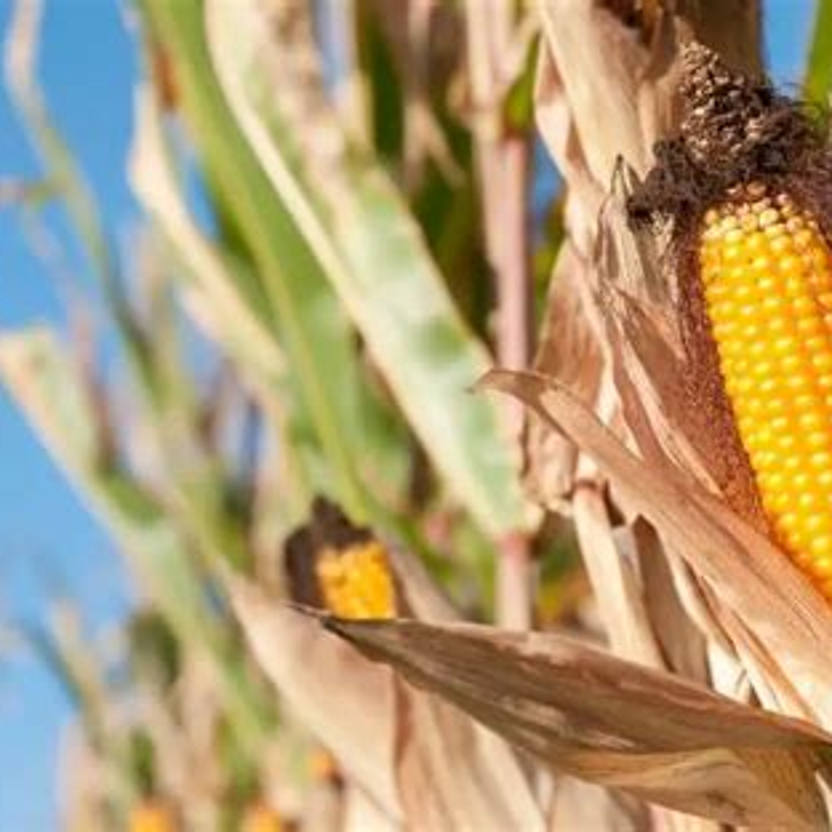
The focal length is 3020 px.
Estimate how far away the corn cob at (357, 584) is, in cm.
126.9
